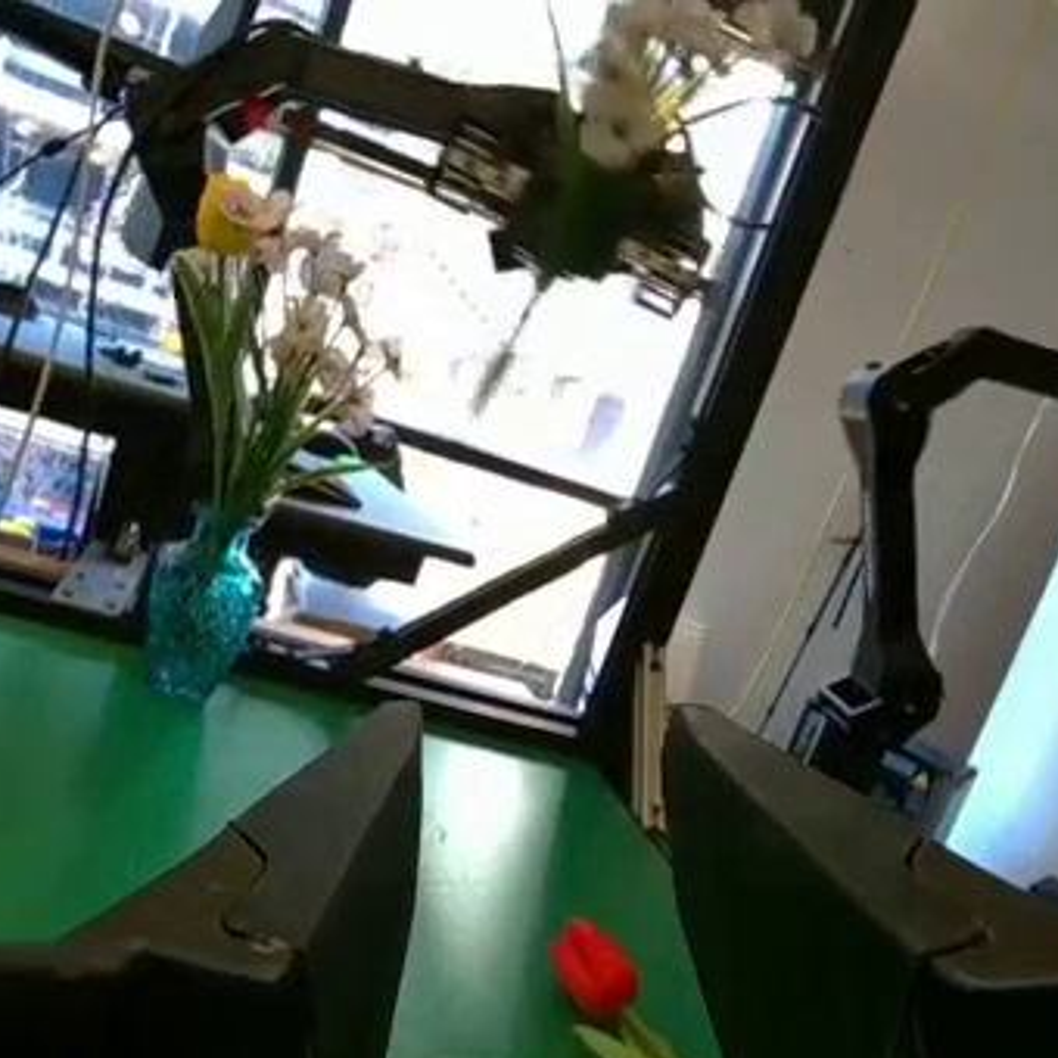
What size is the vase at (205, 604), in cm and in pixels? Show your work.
Real span ≈ 13.5 cm
Endpoints: (205, 508), (205, 695)
Apparent span = 695 − 508 = 187 px
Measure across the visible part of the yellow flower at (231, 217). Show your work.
Real span ≈ 5.1 cm
Endpoints: (201, 207), (275, 232)
Apparent span = √((275 − 201)² + (232 − 207)²) = 78 px
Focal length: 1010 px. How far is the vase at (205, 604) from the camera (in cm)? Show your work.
Depth = focal length × real span ÷ apparent span = 1010 × 13.5 ÷ 187 = 72.9 cm
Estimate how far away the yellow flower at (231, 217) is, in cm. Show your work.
Depth = focal length × real span ÷ apparent span = 1010 × 5.1 ÷ 78 = 66.0 cm
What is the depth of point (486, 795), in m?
0.737
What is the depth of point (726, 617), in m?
3.480
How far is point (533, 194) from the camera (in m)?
0.632
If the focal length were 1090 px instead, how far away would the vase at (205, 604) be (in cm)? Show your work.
Depth = focal length × real span ÷ apparent span = 1090 × 13.5 ÷ 187 = 78.7 cm
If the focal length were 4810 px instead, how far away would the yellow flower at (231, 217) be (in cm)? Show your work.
Depth = focal length × real span ÷ apparent span = 4810 × 5.1 ÷ 78 = 314.5 cm
